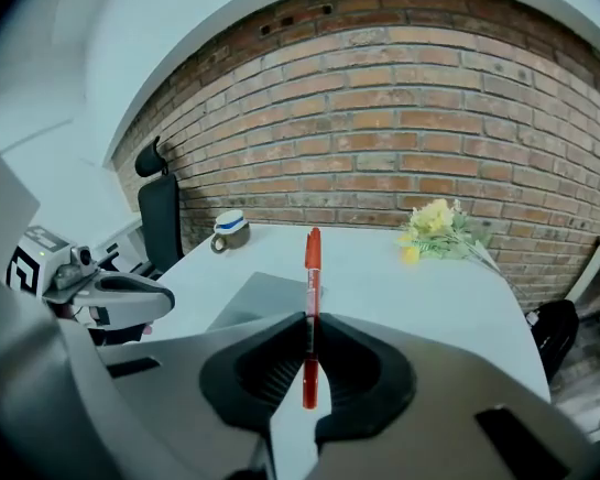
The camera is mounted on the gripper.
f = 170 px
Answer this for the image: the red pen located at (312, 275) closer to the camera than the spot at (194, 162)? yes
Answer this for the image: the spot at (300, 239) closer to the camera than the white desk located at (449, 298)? no
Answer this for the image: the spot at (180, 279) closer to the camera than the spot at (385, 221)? yes
